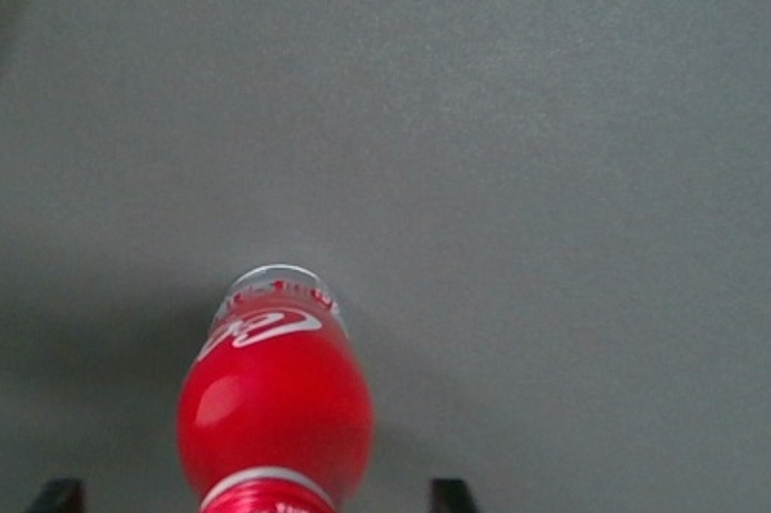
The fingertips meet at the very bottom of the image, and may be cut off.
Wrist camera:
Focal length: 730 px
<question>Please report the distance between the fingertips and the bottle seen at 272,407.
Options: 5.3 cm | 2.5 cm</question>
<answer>2.5 cm</answer>
